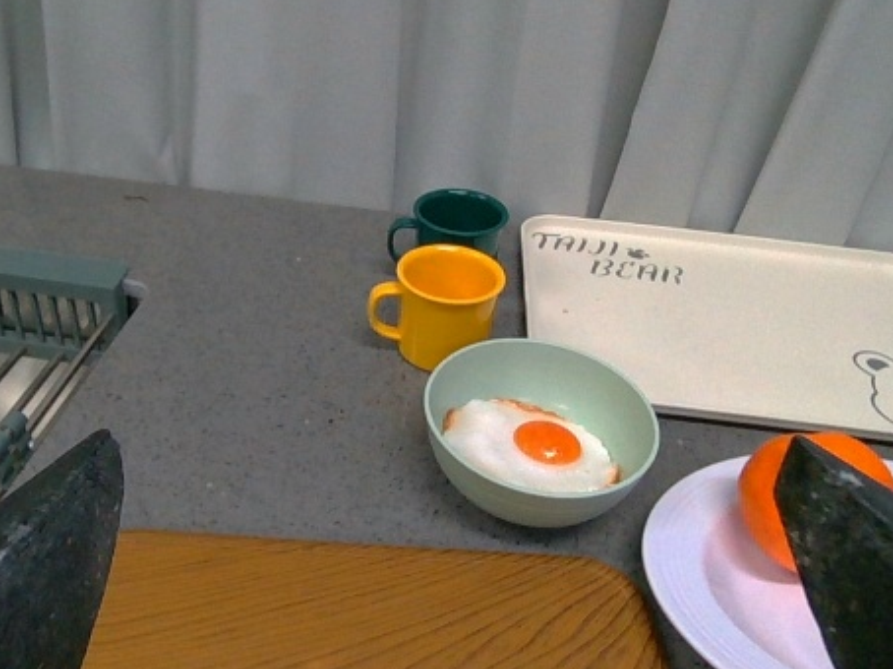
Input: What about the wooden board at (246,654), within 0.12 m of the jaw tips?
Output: no
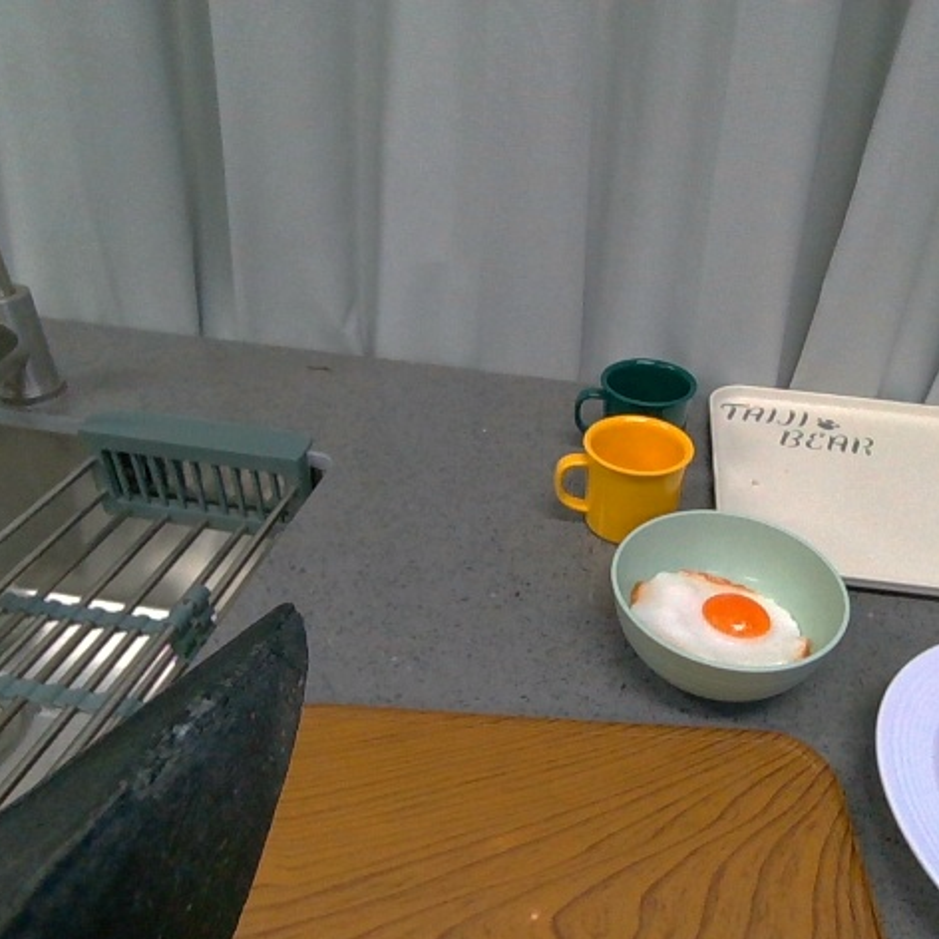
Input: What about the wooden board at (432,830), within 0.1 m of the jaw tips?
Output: no
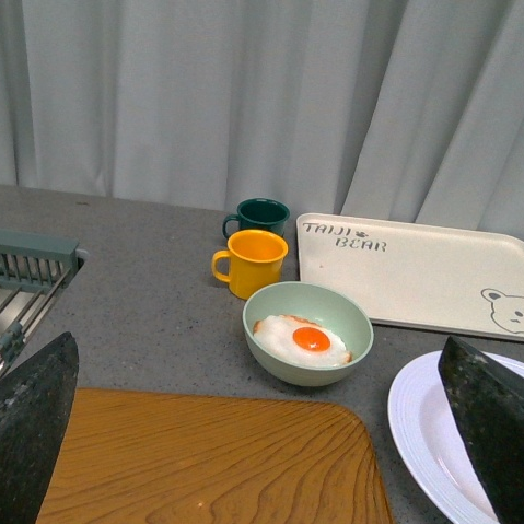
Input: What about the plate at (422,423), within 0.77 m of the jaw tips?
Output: yes
